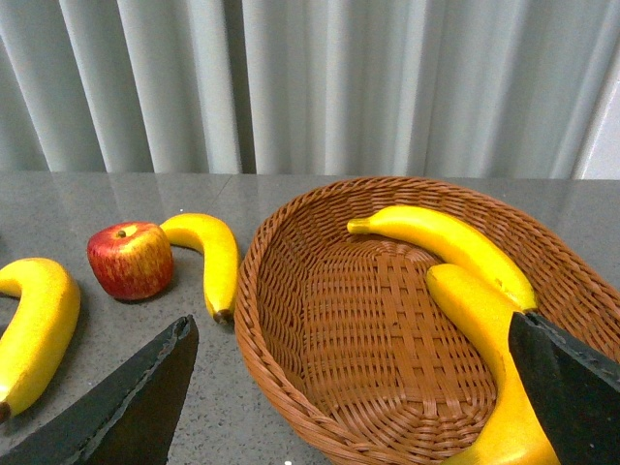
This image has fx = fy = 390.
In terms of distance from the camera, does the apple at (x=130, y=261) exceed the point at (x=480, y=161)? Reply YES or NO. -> NO
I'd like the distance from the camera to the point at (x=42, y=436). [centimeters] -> roughly 6.2cm
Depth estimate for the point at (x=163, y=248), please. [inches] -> roughly 14.0in
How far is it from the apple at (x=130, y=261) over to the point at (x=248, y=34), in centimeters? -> roughly 37.8cm
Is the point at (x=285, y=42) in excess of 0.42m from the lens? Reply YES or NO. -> YES
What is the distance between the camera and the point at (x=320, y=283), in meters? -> roughly 0.357m
